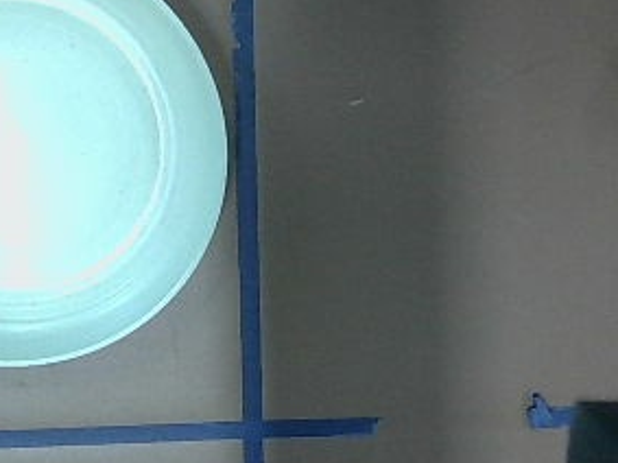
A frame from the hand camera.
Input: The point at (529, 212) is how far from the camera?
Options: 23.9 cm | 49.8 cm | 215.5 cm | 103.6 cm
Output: 49.8 cm
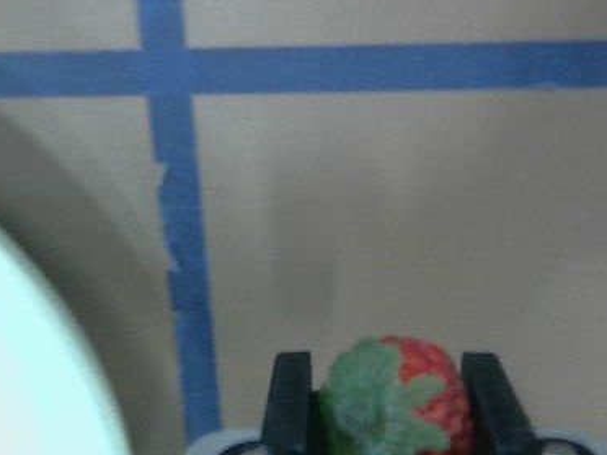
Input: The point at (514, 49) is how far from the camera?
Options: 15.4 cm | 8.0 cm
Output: 15.4 cm
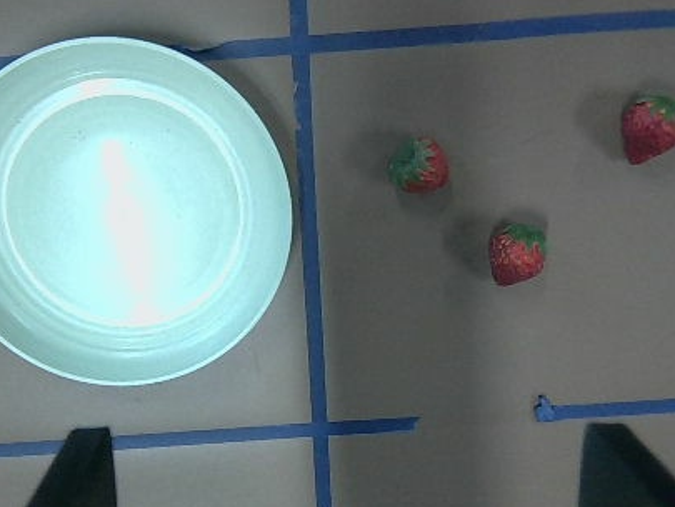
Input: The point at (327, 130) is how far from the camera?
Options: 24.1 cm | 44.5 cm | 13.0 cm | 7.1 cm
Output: 44.5 cm
